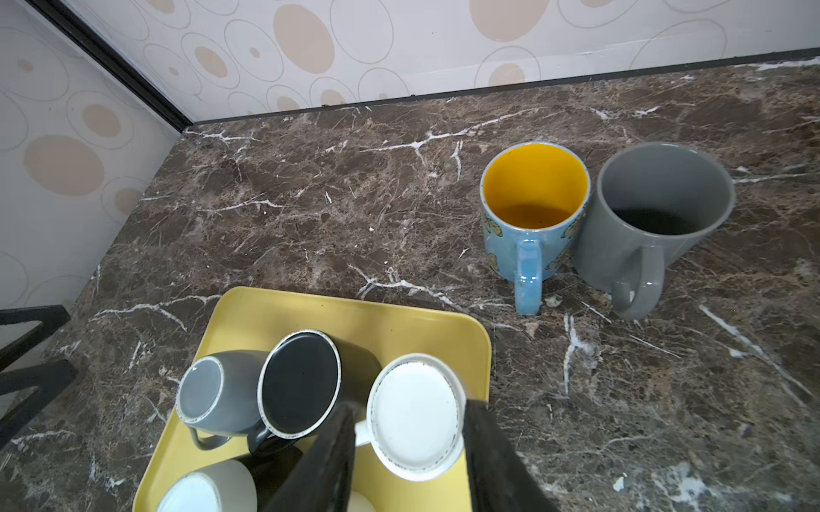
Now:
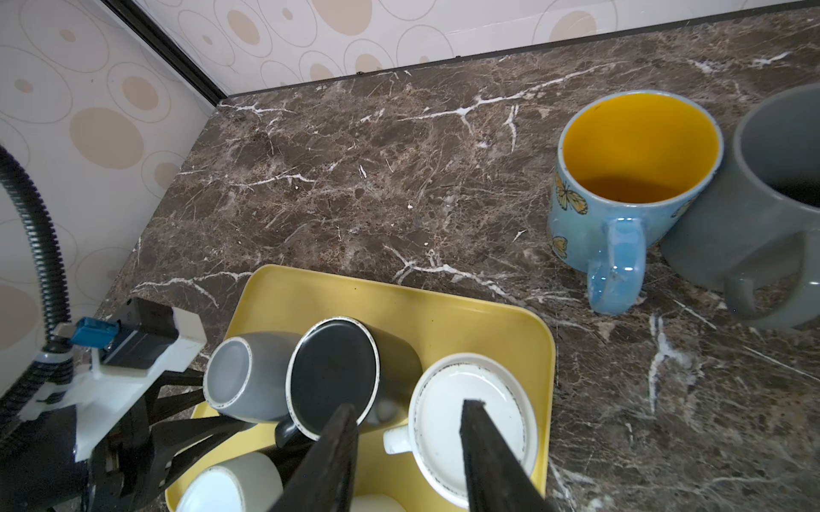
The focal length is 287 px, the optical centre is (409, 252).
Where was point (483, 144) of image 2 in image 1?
[434, 173]
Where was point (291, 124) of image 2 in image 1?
[259, 152]
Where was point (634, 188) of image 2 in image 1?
[548, 212]
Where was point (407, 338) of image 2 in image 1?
[369, 347]
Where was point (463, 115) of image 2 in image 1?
[416, 148]
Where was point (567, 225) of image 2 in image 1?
[494, 244]
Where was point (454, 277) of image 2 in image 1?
[410, 290]
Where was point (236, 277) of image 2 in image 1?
[204, 300]
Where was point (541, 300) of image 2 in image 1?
[481, 307]
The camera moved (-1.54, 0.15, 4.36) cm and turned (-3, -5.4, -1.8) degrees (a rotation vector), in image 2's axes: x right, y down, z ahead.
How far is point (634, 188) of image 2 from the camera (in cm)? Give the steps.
Match in image 1: (548, 212)
Lens distortion: small
With the camera's turn undone = (548, 212) rotated by (3, 5.4, 1.8) degrees = (586, 199)
Shift in x = 586 - 634 = -48 px
Pixels from centre = 586 - 409 = 177 px
Depth = (focal length × move right - pixels from centre × move ahead) / shift = (287 × (-1.54) - 177 × 4.36) / (-48) = (-441.98 - 771.72) / (-48) = -1213.7 / (-48) = 25.3 cm
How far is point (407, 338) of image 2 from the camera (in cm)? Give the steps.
Match in image 1: (369, 347)
Lens distortion: small
With the camera's turn undone = (369, 347) rotated by (3, 5.4, 1.8) degrees = (394, 329)
Shift in x = 394 - 407 = -13 px
Pixels from centre = 394 - 409 = -15 px
Depth = (focal length × move right - pixels from centre × move ahead) / shift = (287 × (-1.54) - (-15) × 4.36) / (-13) = (-441.98 - (-65.4)) / (-13) = -376.58 / (-13) = 29.0 cm
